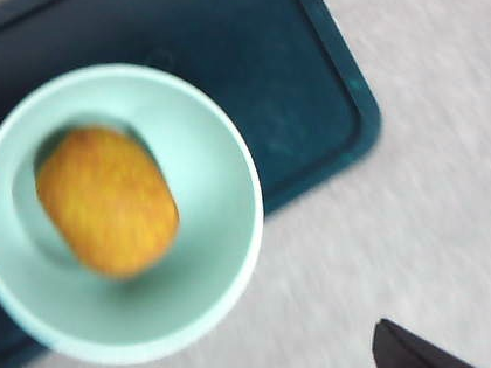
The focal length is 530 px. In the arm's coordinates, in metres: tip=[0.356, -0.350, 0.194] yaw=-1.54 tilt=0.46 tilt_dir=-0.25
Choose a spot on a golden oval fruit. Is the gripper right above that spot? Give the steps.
Golden oval fruit: at (108, 201)
Going straight down, the gripper lands at: (145, 295)
Gap right in the image ≈ -0.018 m
Gap up in the image ≈ 0.044 m
Image right, in the arm's axes = (cos(yaw), sin(yaw)) = (cos(-1.54), sin(-1.54)) = (0.031, -1.000)
Image up, in the arm's axes = (-sin(yaw), cos(yaw)) = (1.000, 0.031)
Move = gap right × image right + gap up × image up = -0.018 × (0.031, -1.000) + 0.044 × (1.000, 0.031) = (0.043, 0.019) m
Target = tip + move = (0.356, -0.350) + (0.043, 0.019) = (0.399, -0.331) m
Length of the move = √(0.043² + 0.019²) = 0.047 m
Lined up (within 0.02 m)? 0.047 ≥ 0.02, so no
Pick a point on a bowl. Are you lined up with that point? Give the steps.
Bowl: at (230, 268)
Going straight down, the gripper lands at: (145, 295)
Gap right in the image ≈ 0.037 m
Gap up in the image ≈ 0.013 m
Image right, in the arm's axes = (cos(yaw), sin(yaw)) = (cos(-1.54), sin(-1.54)) = (0.031, -1.000)
Image up, in the arm's axes = (-sin(yaw), cos(yaw)) = (1.000, 0.031)
Move = gap right × image right + gap up × image up = 0.037 × (0.031, -1.000) + 0.013 × (1.000, 0.031) = (0.014, -0.037) m
Target = tip + move = (0.356, -0.350) + (0.014, -0.037) = (0.370, -0.387) m
Length of the move = √(0.014² + (-0.037)²) = 0.040 m
Lined up (within 0.02 m)? 0.040 ≥ 0.02, so no
